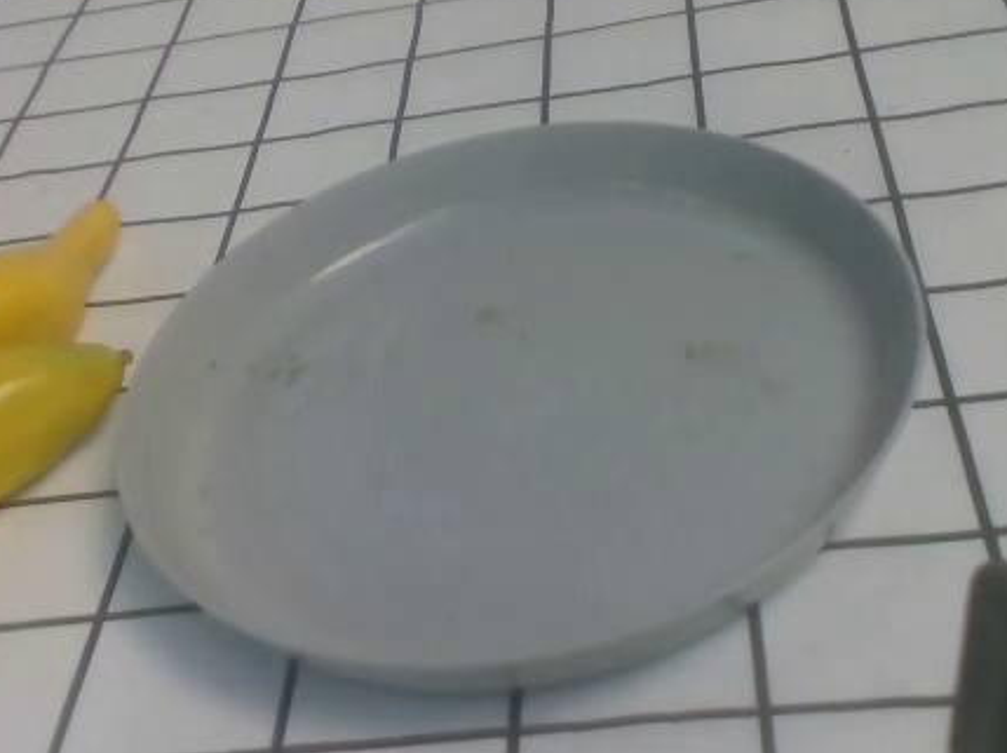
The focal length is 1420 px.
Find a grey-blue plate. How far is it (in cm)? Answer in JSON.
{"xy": [531, 399], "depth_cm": 35.6}
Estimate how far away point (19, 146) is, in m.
0.51
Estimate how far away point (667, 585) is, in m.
0.30
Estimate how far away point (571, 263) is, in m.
0.39
